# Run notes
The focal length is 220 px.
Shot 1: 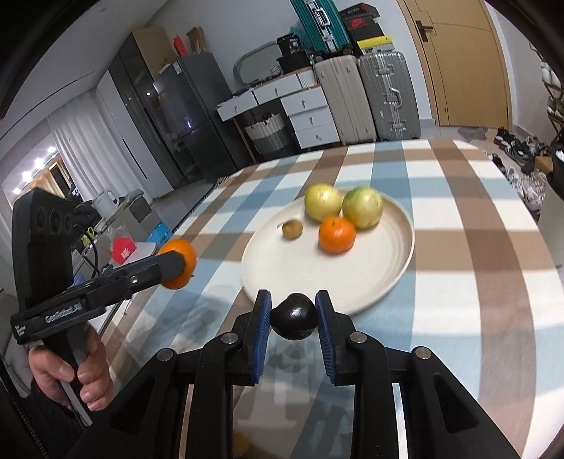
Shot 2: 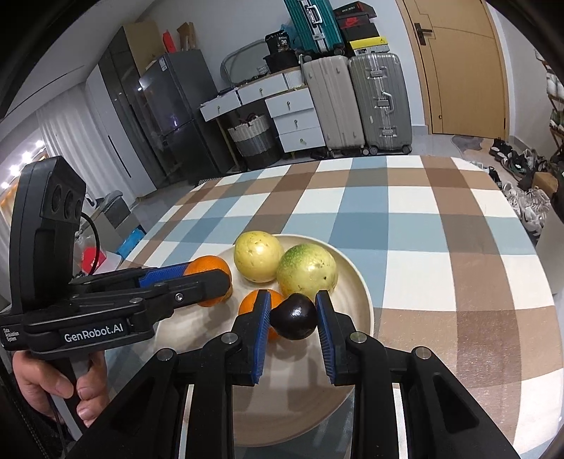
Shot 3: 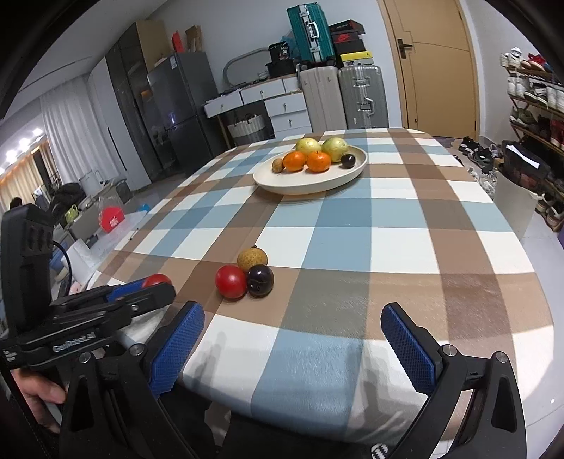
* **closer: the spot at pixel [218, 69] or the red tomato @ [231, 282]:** the red tomato @ [231, 282]
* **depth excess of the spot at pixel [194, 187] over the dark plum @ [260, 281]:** 32 cm
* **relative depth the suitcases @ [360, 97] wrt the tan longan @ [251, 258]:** 117 cm
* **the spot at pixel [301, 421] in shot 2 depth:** 10 cm
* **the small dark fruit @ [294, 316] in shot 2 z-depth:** 11 cm
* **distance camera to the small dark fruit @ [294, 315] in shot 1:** 11 cm
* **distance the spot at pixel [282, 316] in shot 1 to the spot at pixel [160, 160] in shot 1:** 328 cm
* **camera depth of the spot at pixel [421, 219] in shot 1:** 24 cm
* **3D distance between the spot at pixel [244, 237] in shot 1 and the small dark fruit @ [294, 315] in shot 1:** 26 cm
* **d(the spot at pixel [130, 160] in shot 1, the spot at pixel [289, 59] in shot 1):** 297 cm
